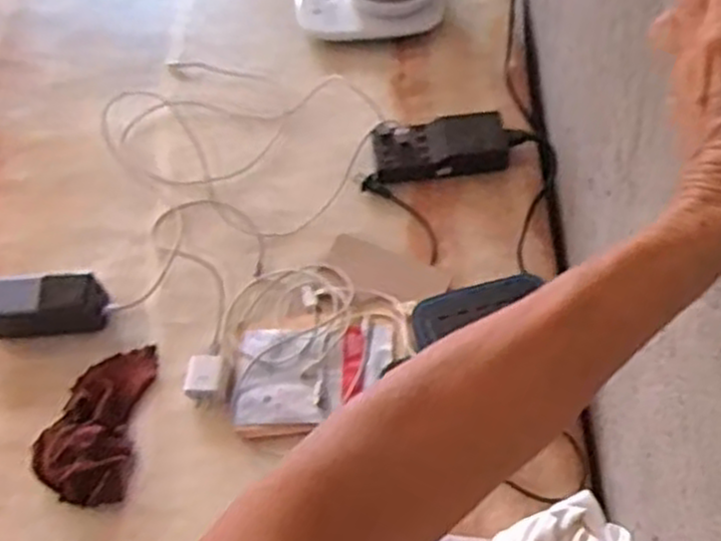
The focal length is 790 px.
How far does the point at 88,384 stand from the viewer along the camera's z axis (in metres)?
0.913

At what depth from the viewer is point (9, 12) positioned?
130.0cm

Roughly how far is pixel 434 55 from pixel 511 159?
20.8 cm

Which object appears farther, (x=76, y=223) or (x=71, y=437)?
(x=76, y=223)

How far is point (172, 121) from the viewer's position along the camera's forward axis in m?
1.110

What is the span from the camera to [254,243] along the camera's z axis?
98.9cm

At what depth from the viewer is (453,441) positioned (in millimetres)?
264

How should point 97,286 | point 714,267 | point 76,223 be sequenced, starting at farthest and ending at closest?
point 76,223 → point 97,286 → point 714,267

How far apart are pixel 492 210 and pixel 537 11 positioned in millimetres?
300

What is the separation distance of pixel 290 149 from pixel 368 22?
10.42 inches

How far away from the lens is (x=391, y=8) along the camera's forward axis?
118.6cm

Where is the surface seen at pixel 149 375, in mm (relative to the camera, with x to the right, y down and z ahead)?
(-229, 121, 915)

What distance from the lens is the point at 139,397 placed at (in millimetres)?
900

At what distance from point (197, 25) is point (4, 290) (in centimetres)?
49.1

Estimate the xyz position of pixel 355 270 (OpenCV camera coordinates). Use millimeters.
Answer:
(-2, 3, 938)

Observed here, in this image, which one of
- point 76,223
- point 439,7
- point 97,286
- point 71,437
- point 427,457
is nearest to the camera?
point 427,457

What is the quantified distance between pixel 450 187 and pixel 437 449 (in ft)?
2.536

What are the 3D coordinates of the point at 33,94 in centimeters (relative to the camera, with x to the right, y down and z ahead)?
(-42.7, -22.5, 119.0)

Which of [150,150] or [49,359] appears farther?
[150,150]

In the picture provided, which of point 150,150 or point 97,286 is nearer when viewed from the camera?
point 97,286

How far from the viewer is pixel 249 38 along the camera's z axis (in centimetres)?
123.8

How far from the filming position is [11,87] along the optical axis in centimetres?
119.7

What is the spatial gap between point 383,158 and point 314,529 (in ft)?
2.653
